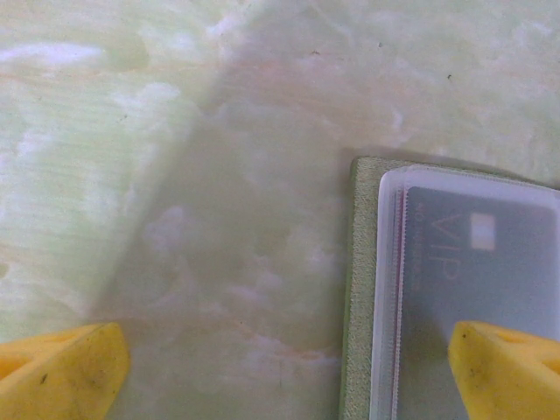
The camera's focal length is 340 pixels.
So how far is the grey VIP card at (490, 262) from the card holder at (357, 289)? In cm, please. A rough figure will do.
4
Report the depth value at the card holder at (357, 289). In cm, please. A rough figure will do.
10
Given point (342, 26) and point (115, 376), return the one farther from the camera.
point (342, 26)
What is the distance between the camera and the grey VIP card at (490, 262)? In cm, please. A rough figure will do.
10
Tell me how far into the scene point (288, 185) sits, measured from the camera. In cm, please. A rough figure will do.
11
Is point (438, 131) nearer the camera than point (201, 325), or is it the reverse?
point (201, 325)
I'd like to know the distance between point (452, 185) and point (228, 208). In cm, please. A rough figure will do.
7
